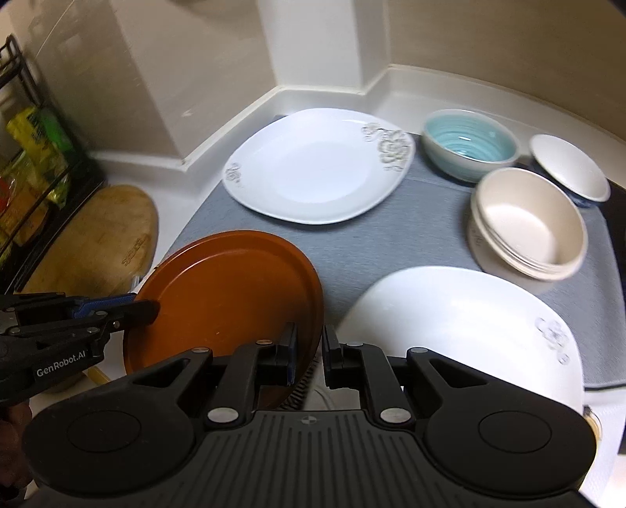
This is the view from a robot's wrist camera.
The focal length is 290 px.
### Tell me how far it is between the teal bowl near (470,145) and the cream bowls near (528,223). Tell me briefly.
Approximately 5.1 in.

### Roughly how far is the spot at pixel (230,143) from the spot at pixel (185,99) in the actual scene? Answer in a sentence.
The distance is about 3.9 in.

### what depth is the cream bowls near (528,223) at
Answer in a sentence.
Its depth is about 9.9 in.

